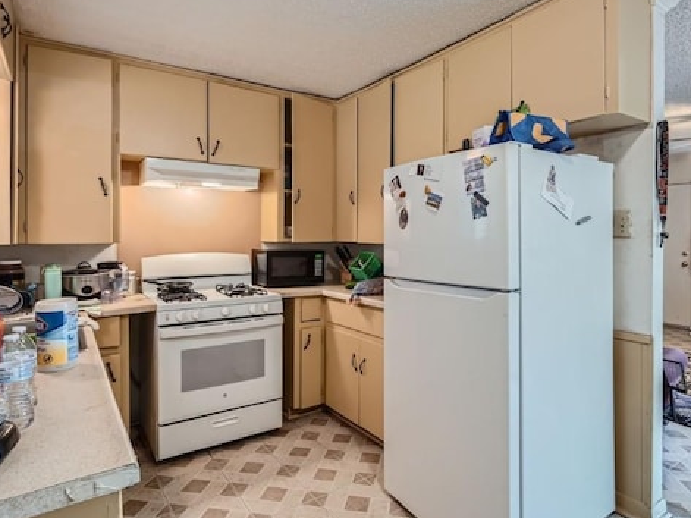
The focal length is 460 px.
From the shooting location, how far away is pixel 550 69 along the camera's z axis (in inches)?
75.6

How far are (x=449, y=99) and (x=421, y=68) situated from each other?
1.08ft

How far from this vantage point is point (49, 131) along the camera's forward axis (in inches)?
96.9

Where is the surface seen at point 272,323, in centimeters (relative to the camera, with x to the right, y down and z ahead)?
(-44, 39, 281)

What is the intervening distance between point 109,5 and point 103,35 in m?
0.36

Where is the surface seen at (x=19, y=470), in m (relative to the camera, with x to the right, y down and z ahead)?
(-0.56, 0.37, 0.83)

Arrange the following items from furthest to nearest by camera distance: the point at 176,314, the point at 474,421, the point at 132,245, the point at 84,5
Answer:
the point at 132,245, the point at 176,314, the point at 84,5, the point at 474,421

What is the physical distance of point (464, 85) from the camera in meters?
2.35

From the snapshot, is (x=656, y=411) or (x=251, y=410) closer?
(x=656, y=411)

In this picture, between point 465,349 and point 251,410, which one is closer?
point 465,349

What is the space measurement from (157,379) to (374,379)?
118 cm

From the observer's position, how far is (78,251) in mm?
2808

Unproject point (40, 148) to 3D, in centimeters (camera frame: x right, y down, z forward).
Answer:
(-158, -57, 245)

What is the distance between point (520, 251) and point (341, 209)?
1.96 m

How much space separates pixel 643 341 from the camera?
1.92 metres

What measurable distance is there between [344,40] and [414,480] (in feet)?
7.07

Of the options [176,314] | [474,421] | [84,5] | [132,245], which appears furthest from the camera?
[132,245]

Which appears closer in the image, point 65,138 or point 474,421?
point 474,421

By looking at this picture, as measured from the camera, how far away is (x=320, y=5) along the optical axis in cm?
203

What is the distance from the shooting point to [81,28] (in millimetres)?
2307

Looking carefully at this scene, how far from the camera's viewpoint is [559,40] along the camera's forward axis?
1888mm

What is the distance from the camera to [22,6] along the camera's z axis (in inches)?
82.5

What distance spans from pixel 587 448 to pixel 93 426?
1.75 metres
